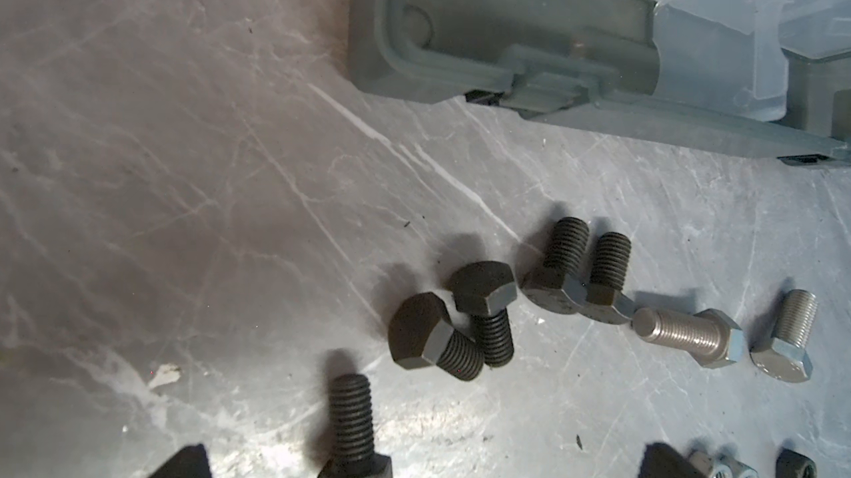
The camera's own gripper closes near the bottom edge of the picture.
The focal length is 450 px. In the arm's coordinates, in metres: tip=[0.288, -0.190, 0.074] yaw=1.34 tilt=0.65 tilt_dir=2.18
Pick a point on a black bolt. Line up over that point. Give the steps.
Black bolt: pixel (353, 447)
Going straight down, the gripper lands at: (347, 391)
Gap right in the image: about 0.001 m
Gap up in the image: about -0.015 m
Image right, in the arm's axes = (cos(yaw), sin(yaw)) = (cos(1.34), sin(1.34)) = (0.229, 0.973)
Image up, in the arm's axes = (-sin(yaw), cos(yaw)) = (-0.973, 0.229)
Move = gap right * image right + gap up * image up = 0.001 * (0.229, 0.973) + (-0.015) * (-0.973, 0.229) = (0.015, -0.002) m
New position = tip + move = (0.288, -0.190) + (0.015, -0.002) = (0.303, -0.192) m
Distance to move = sqrt(0.015^2 + (-0.002)^2) = 0.015 m
Lined up already (within 0.02 m)? 0.015 < 0.02, so yes
